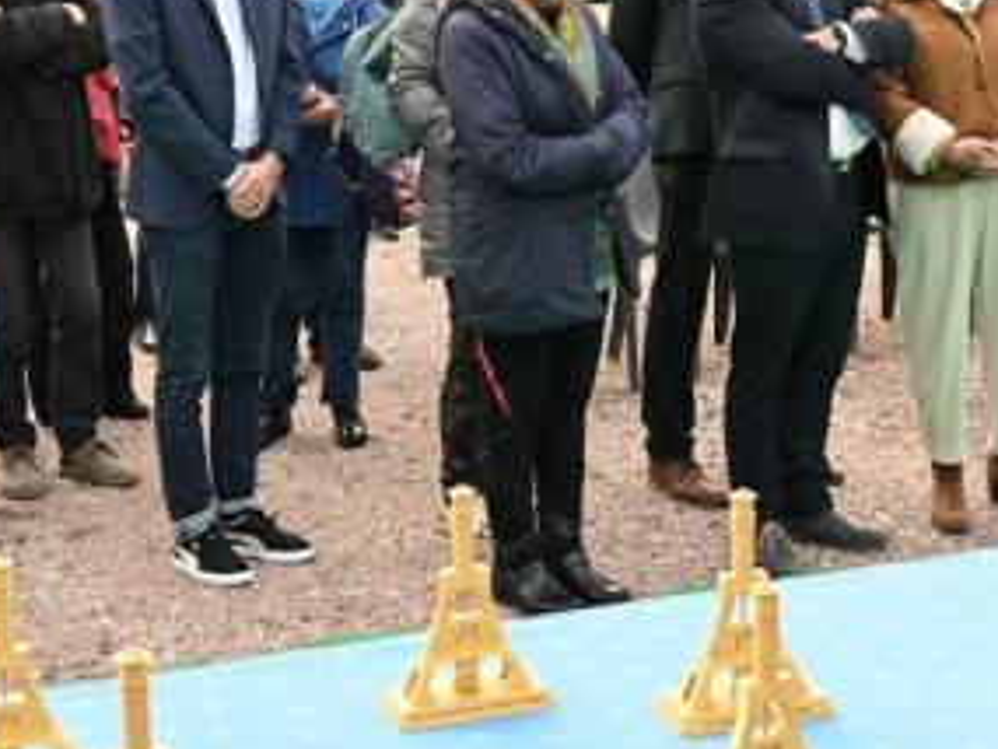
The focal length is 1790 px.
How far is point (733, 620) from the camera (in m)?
2.62
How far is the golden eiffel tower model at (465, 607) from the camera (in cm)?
269.1
